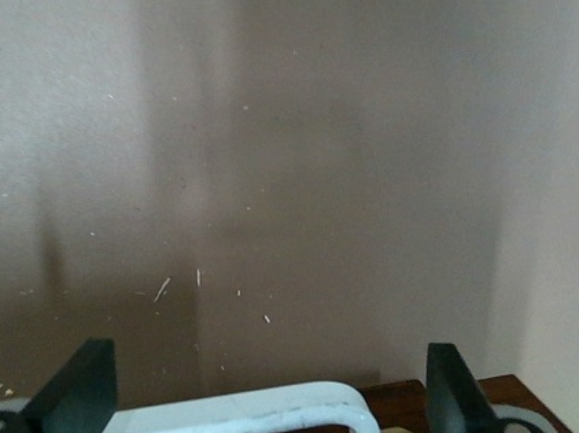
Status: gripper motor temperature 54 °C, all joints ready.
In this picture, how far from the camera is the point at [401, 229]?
Close to 32.3 cm.
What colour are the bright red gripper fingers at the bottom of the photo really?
Black
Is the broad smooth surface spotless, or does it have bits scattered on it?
It has small pale bits scattered on it.
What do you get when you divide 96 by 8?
Dividing 96 by 8 gives 12.
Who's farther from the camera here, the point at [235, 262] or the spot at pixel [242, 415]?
The more distant is the point at [235, 262].
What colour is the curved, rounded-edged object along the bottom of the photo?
White or pale grey
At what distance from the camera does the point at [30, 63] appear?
Looks like 24.9 cm.
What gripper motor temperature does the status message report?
The reported gripper motor temperature is 54 °C.
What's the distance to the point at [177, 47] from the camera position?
I'd estimate 26.0 cm.
